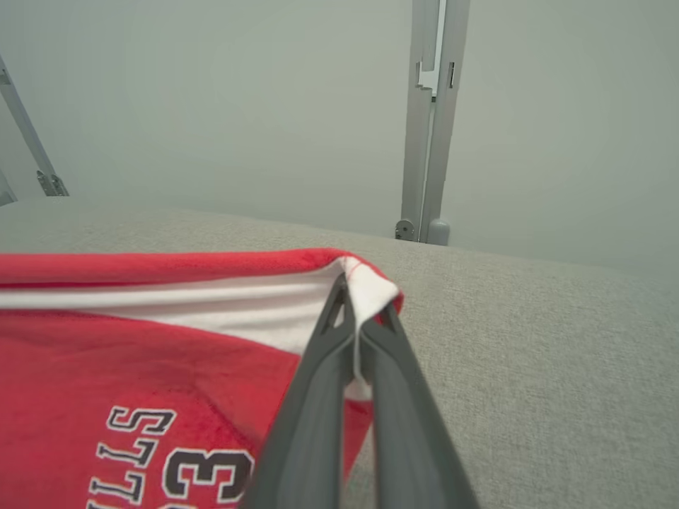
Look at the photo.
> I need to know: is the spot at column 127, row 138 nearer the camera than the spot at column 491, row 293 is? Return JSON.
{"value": false}
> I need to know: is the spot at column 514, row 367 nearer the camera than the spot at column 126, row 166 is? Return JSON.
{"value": true}
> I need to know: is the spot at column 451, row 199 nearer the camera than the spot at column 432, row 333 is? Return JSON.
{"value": false}
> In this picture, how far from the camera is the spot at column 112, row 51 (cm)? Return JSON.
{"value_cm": 61.8}
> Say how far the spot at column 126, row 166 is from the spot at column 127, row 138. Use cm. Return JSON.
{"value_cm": 7.4}
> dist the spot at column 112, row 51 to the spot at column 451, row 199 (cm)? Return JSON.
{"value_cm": 66.2}
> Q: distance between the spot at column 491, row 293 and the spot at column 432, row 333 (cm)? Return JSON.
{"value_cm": 7.2}
